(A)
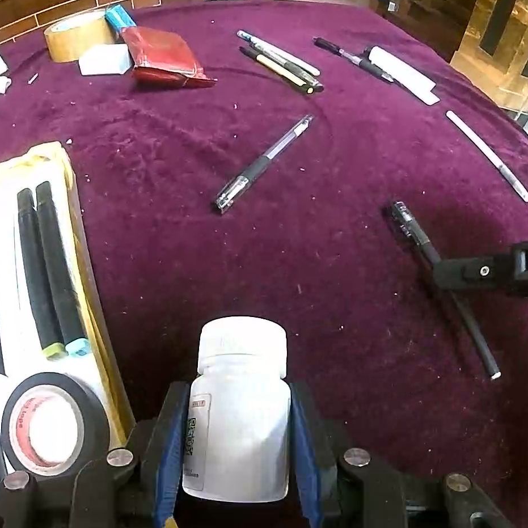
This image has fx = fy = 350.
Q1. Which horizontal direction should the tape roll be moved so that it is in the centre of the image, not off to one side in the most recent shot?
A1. right

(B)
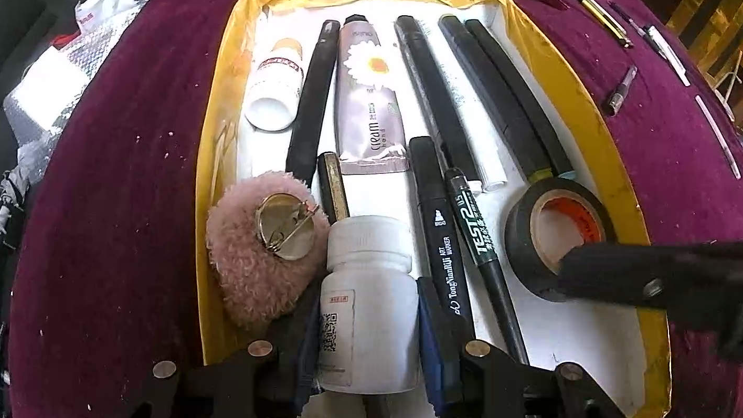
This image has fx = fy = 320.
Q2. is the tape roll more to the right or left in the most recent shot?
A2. right

